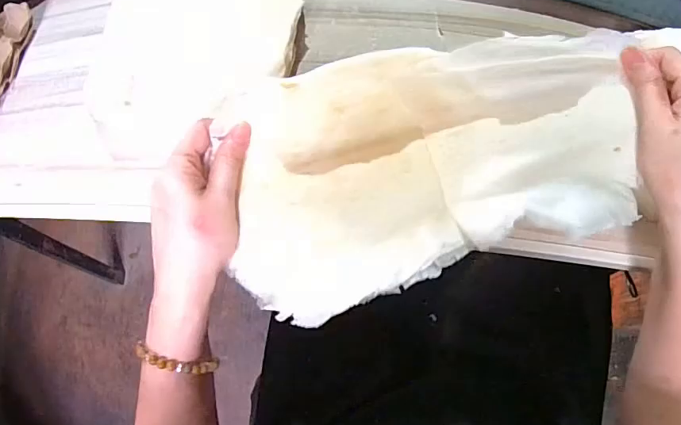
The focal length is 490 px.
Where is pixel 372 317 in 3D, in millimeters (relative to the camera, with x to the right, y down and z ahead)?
(38, 126, 578)

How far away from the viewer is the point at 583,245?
334 mm

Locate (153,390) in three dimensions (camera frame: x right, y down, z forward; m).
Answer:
(-0.129, 0.109, 0.293)

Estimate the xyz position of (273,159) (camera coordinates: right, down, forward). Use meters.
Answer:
(-0.047, -0.037, 0.335)

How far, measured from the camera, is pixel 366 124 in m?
0.34

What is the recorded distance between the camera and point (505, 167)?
0.27 meters

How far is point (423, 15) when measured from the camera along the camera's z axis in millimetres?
425

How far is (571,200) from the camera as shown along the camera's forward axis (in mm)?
248

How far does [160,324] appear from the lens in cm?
29.2

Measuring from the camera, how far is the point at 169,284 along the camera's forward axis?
0.953 feet

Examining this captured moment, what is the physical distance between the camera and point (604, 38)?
259 millimetres

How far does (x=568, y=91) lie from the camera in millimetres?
292
